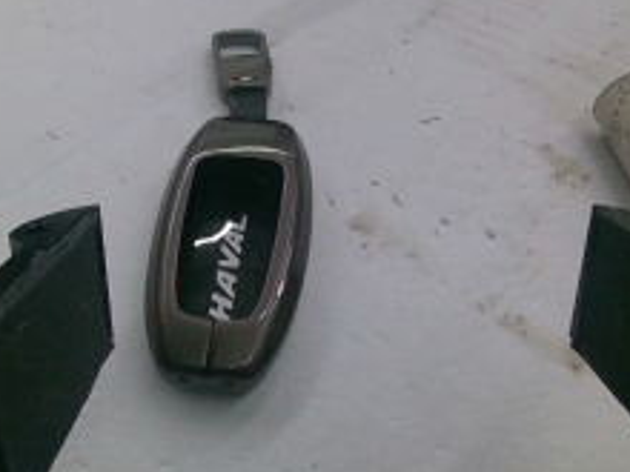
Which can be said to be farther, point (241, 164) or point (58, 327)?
point (241, 164)

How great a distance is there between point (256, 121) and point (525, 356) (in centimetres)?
10.3

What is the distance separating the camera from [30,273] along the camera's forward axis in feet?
0.259

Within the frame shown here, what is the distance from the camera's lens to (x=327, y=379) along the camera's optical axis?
0.154 metres

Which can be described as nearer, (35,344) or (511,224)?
(35,344)

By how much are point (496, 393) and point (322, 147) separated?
98mm

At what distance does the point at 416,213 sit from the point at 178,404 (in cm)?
9.3

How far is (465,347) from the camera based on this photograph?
0.538ft

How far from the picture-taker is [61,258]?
8.5 centimetres

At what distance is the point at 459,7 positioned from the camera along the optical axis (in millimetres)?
280

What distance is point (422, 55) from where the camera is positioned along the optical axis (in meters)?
0.251

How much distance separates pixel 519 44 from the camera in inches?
10.31

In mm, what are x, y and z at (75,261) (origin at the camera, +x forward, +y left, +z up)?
(91, 36, -4)

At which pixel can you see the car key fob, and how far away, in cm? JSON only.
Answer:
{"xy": [227, 253], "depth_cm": 15.6}

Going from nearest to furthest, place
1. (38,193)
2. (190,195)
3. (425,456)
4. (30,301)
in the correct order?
(30,301), (425,456), (190,195), (38,193)

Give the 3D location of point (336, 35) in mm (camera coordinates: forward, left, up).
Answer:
(256, -8, 83)

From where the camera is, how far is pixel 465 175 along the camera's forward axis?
0.679 feet

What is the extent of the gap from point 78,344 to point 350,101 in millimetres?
161
